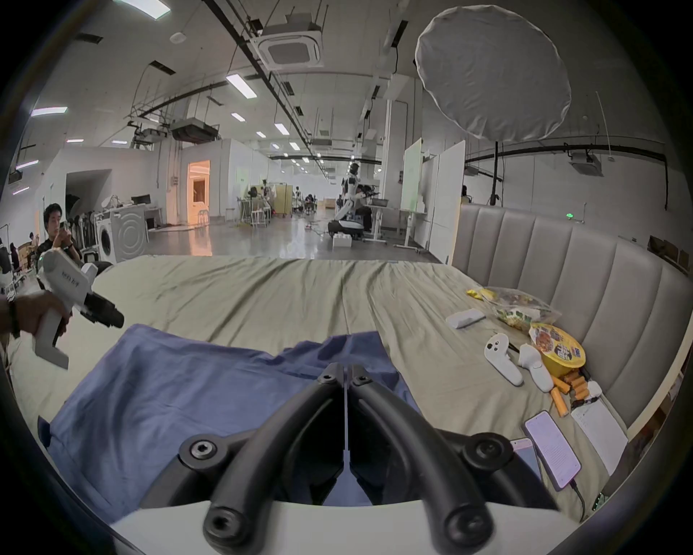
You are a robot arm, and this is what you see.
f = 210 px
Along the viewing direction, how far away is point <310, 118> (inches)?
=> Maybe 226.6 in.
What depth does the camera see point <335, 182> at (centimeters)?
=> About 651.0 cm from the camera.
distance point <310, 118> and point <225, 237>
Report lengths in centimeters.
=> The distance is about 527.7 cm.
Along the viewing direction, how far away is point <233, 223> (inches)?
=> Around 220.3 in.
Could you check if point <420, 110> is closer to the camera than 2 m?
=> No
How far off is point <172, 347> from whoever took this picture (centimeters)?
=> 30.9 cm, roughly.
